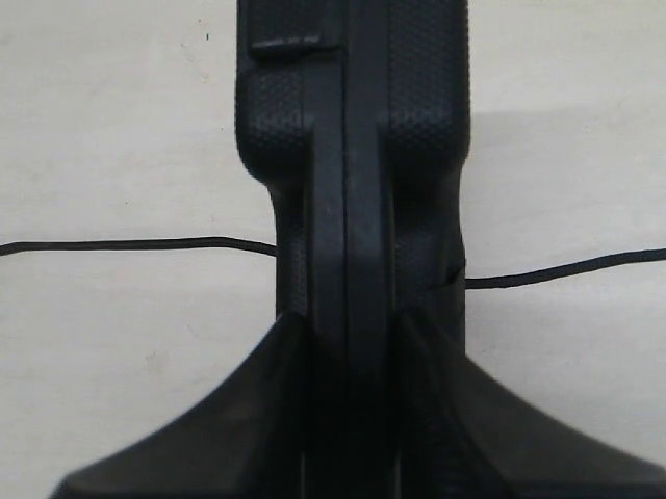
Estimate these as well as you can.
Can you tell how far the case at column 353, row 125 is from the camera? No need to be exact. 11 cm
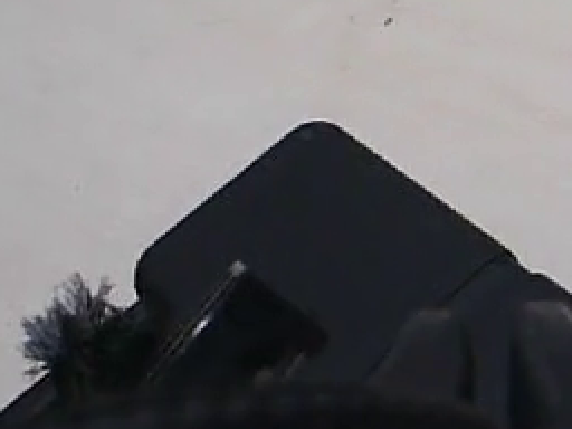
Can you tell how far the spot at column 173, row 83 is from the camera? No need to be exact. 53 cm
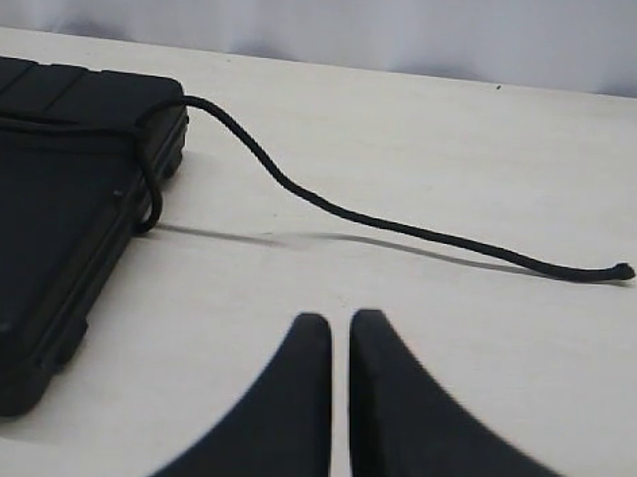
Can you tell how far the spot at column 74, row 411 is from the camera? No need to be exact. 32 cm
